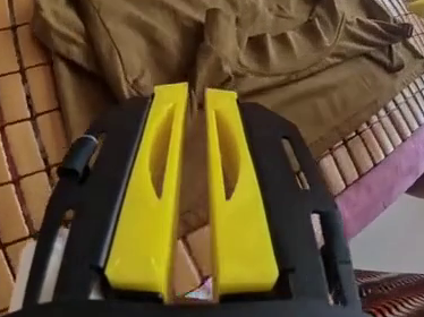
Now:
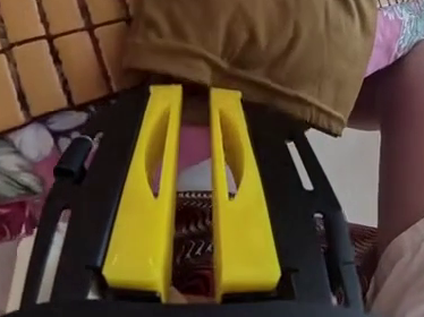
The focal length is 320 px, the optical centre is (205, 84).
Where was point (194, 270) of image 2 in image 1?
out of view
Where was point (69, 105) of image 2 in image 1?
hidden
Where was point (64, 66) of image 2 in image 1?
hidden
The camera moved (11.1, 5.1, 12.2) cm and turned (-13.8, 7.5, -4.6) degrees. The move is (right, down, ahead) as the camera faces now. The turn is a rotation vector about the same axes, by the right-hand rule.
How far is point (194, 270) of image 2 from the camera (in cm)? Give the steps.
Match in image 1: out of view, so can't triangulate
Depth ≈ 30.5 cm
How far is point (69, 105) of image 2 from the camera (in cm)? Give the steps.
Match in image 1: hidden, so can't triangulate
Depth ≈ 15.7 cm
